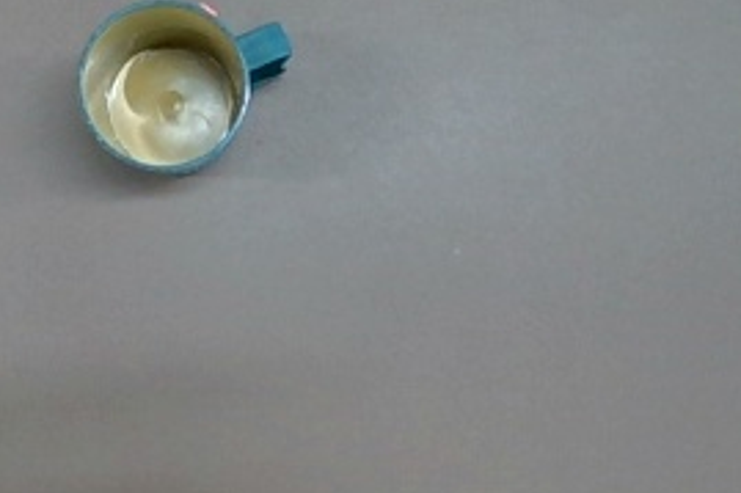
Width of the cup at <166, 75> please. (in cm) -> Approx. 9.2 centimeters.
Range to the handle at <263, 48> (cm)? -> Approx. 55.3 centimeters.
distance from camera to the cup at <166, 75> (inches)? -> Approx. 23.7 inches.
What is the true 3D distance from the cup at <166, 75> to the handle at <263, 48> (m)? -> Approx. 0.072 meters.
